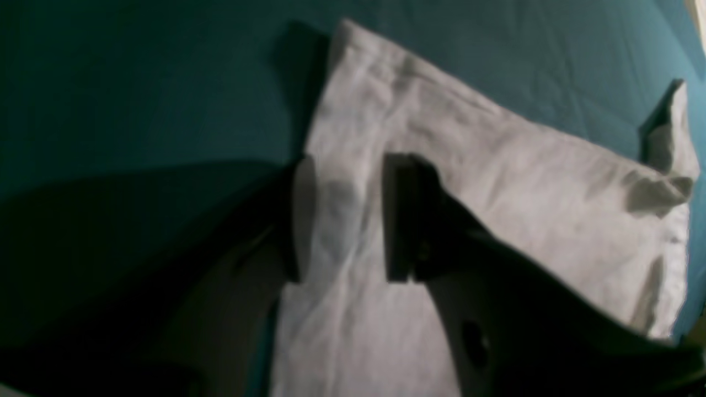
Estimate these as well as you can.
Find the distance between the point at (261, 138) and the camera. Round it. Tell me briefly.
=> From where the picture was taken, the point at (261, 138) is about 11 cm away.
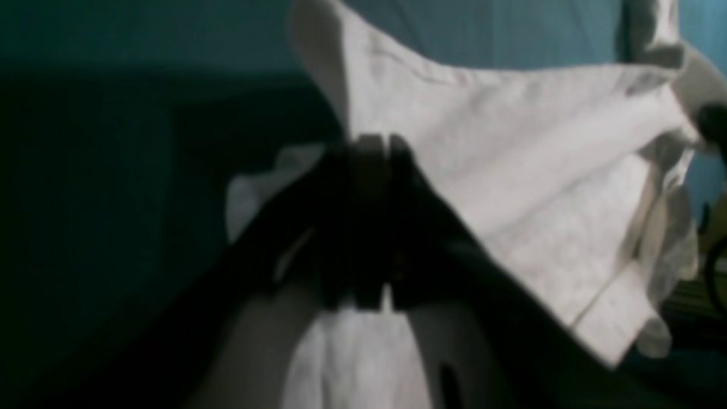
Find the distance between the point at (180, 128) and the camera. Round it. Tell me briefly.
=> From where the picture was taken, the point at (180, 128) is about 13 cm away.
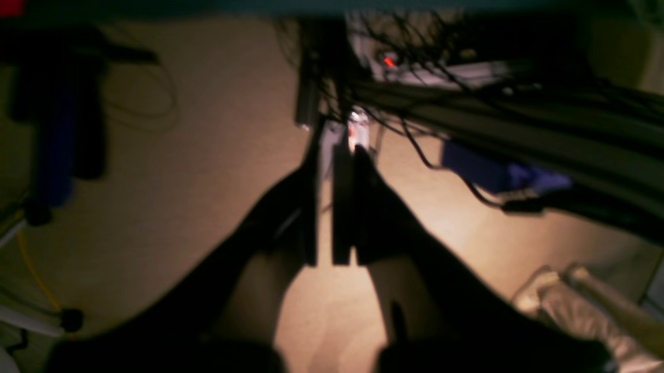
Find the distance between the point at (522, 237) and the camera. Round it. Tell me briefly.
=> From where the picture was taken, the point at (522, 237) is about 124 cm away.
